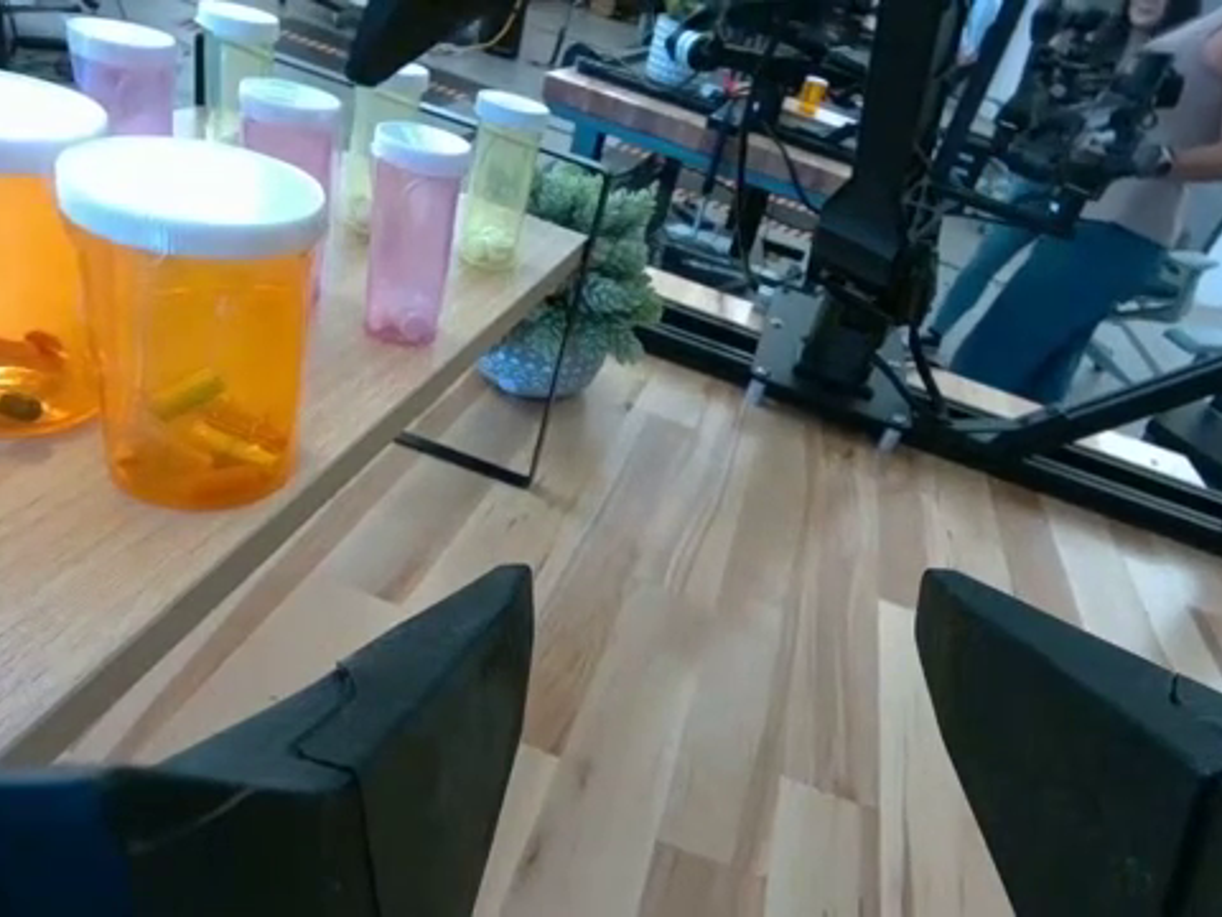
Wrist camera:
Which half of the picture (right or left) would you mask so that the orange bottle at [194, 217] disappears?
left
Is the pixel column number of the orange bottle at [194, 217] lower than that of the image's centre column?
yes
